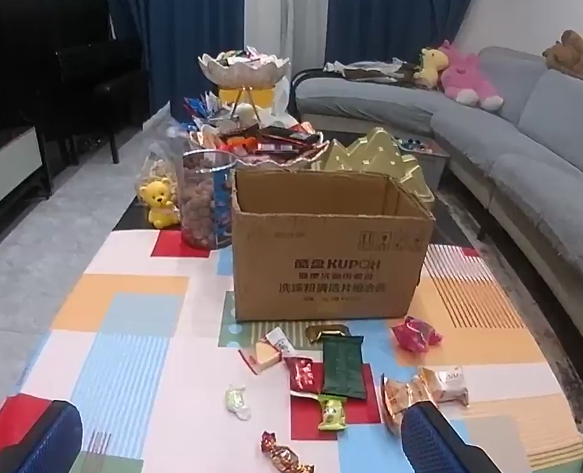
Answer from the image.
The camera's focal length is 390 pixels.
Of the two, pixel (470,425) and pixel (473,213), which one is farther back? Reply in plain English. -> Ranking pixel (470,425) and pixel (473,213) by depth, the farther comes out as pixel (473,213).
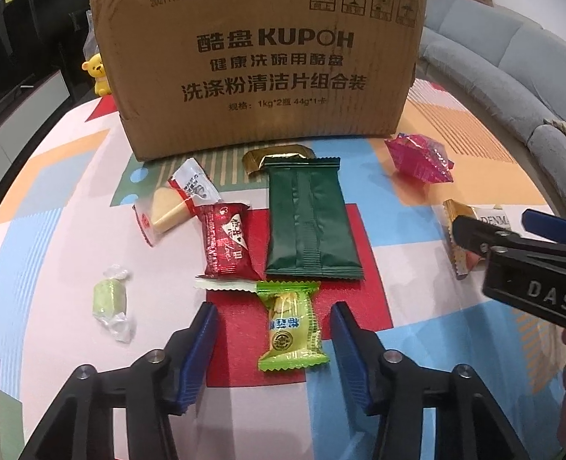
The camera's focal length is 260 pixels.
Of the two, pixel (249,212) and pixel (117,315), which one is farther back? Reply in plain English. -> Ranking pixel (249,212) and pixel (117,315) by depth, the farther comes out as pixel (249,212).
